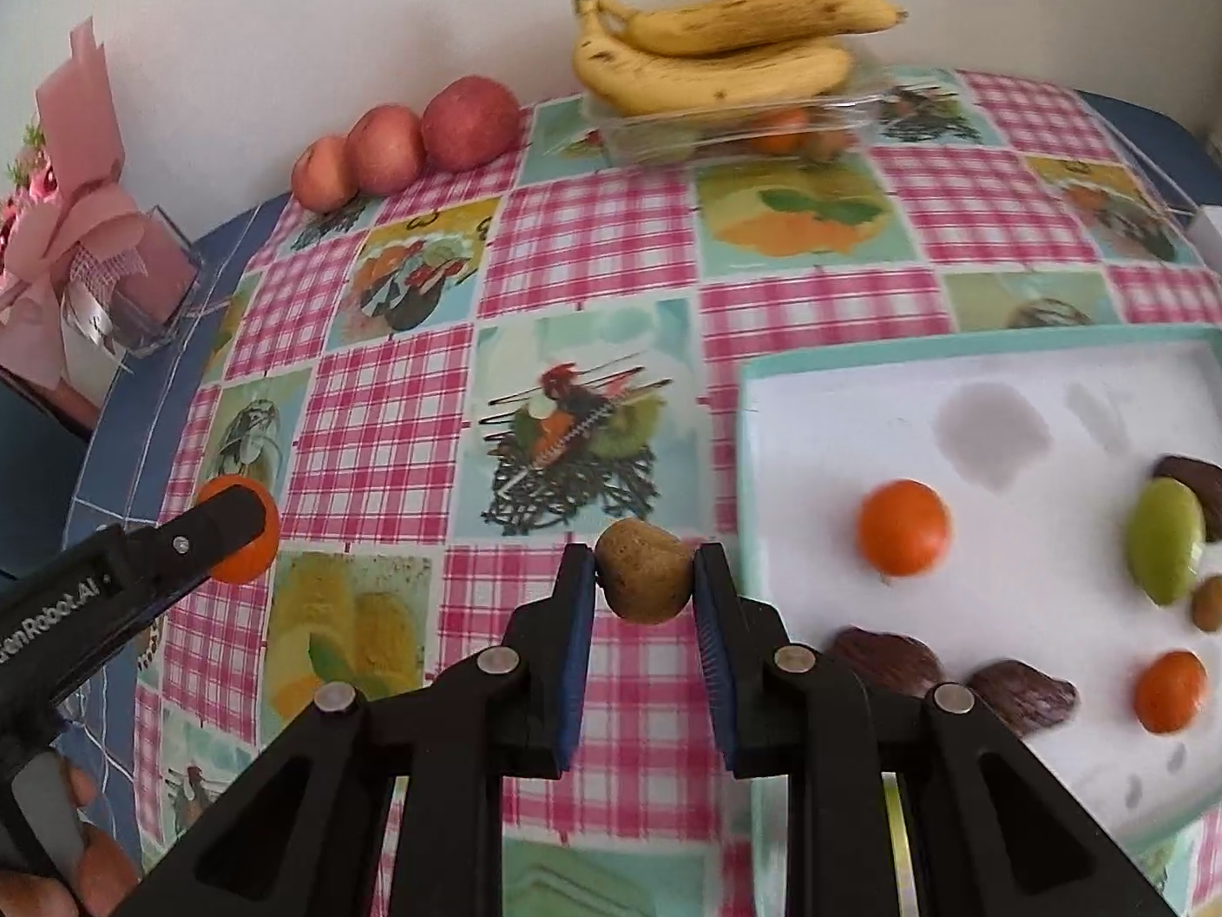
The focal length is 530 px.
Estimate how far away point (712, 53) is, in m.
0.271
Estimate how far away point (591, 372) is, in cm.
25.3
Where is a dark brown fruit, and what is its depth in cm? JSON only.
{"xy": [1028, 698], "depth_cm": 12.4}
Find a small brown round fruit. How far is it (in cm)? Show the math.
Location: (647, 564)
Edge pixels: (643, 521), (643, 623)
Size in pixels = 623 - 521 = 102 px
Actual size ≈ 2.4 cm
Depth = focal length * actual size / size in pixels = 530 * 2.4 / 102 = 12.5 cm
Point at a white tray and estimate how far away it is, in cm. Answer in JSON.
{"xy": [1032, 580], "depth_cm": 16.3}
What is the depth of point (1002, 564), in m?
0.170
